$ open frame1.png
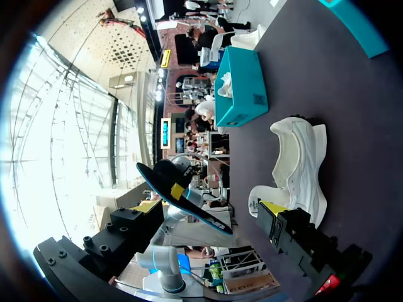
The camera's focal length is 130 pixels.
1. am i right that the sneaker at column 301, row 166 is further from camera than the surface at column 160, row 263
no
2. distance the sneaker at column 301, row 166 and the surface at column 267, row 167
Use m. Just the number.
0.29
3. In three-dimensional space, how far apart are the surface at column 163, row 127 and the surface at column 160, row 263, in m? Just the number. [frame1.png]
7.64
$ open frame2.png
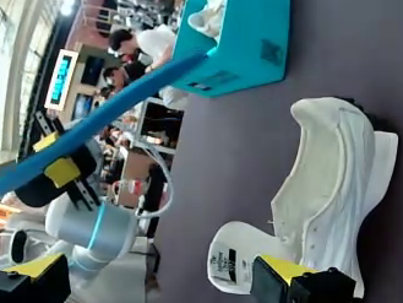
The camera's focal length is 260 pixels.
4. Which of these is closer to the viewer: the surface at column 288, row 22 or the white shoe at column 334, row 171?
white shoe at column 334, row 171
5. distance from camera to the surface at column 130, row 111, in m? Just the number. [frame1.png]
5.90
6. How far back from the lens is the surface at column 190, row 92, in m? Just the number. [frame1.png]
4.67
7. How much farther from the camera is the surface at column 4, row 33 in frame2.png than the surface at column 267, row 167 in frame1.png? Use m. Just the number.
4.28
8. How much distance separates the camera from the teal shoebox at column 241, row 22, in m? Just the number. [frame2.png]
0.40
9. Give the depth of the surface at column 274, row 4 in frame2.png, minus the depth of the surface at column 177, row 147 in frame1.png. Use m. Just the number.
-7.03
